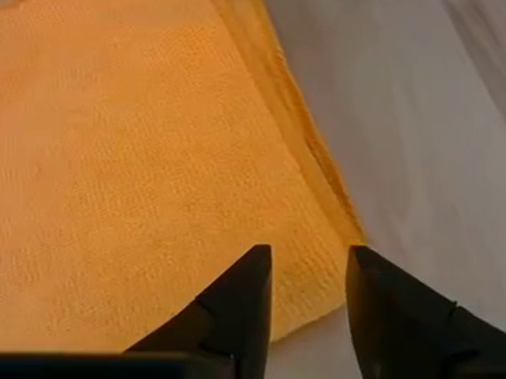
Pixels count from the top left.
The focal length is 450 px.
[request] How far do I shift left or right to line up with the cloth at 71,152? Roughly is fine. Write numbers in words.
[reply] left: eight centimetres
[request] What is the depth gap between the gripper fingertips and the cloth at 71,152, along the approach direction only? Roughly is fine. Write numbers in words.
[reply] seven centimetres
